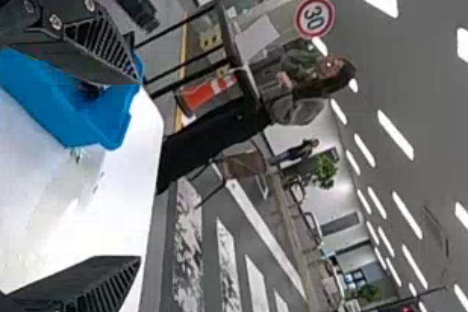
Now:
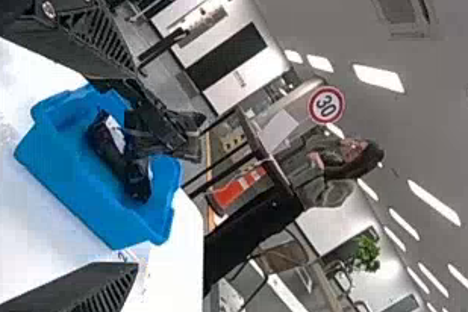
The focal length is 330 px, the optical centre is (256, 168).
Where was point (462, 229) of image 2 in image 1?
[413, 163]
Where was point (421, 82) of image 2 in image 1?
[416, 10]
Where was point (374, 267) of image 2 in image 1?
[329, 185]
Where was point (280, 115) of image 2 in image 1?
[262, 21]
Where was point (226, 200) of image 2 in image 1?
[196, 102]
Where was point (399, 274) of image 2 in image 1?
[349, 194]
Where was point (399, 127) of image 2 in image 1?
[382, 55]
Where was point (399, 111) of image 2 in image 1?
[386, 37]
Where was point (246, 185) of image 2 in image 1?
[217, 90]
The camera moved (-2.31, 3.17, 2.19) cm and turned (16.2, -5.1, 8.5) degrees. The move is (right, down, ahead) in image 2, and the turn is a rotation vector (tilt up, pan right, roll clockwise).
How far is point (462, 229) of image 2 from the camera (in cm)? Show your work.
Match in image 1: (413, 163)
Lens distortion: small
Corrected for the turn = (413, 163) rotated by (-16.2, 5.1, -8.5) degrees = (460, 232)
Shift in y = 232 - 229 = 3 px, too small to triangulate
Depth by eye ≈ 456.2 cm
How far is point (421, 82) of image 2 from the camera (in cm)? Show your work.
Match in image 1: (416, 10)
Lens distortion: small
Corrected for the turn = (416, 10) rotated by (-16.2, 5.1, -8.5) degrees = (418, 87)
Shift in y = 87 - 82 = 5 px, too small to triangulate
Depth by eye ≈ 342.3 cm
